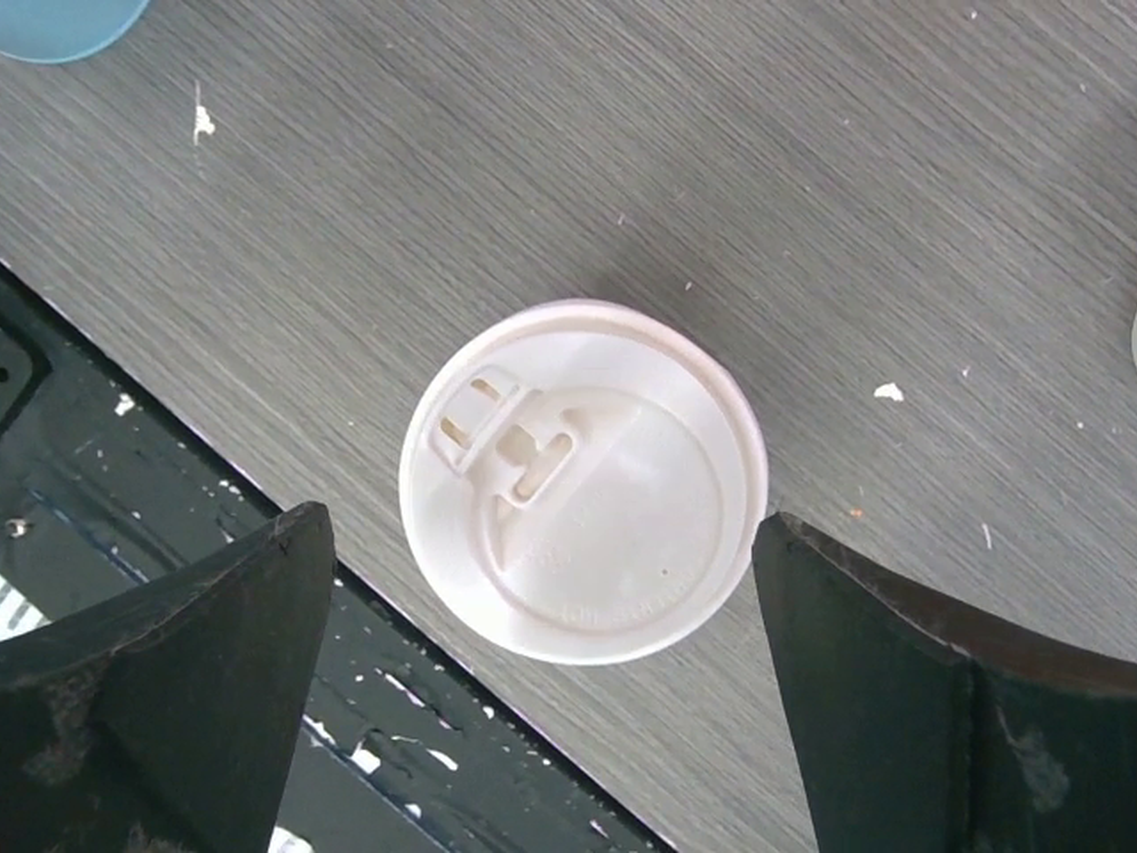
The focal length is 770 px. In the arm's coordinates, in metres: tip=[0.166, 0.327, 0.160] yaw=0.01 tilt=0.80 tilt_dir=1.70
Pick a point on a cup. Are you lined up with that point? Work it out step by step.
Cup: pixel (585, 448)
Going straight down, the gripper lands at: (560, 502)
Gap right in the image ≈ 0.005 m
Gap up in the image ≈ 0.012 m
Image right, in the arm's axes = (cos(yaw), sin(yaw)) = (cos(0.01), sin(0.01)) = (1.000, 0.010)
Image up, in the arm's axes = (-sin(yaw), cos(yaw)) = (-0.010, 1.000)
Move = gap right × image right + gap up × image up = 0.005 × (1.000, 0.010) + 0.012 × (-0.010, 1.000) = (0.005, 0.012) m
Goal = tip + move = (0.166, 0.327) + (0.005, 0.012) = (0.171, 0.339) m
Distance to move = √(0.005² + 0.012²) = 0.013 m
Lined up (within 0.02 m)? 0.013 < 0.02, so yes
